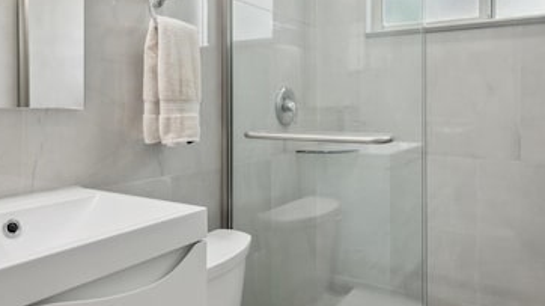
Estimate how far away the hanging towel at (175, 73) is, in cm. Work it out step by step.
Endpoints: (169, 17), (169, 146)
Real size ~ 36.7 cm
Size in pixels = 146 - 17 = 129 px
Focal length ~ 450 px
Distance from the camera = focal length * real size / size in pixels = 450 * 36.7 / 129 = 128.0 cm
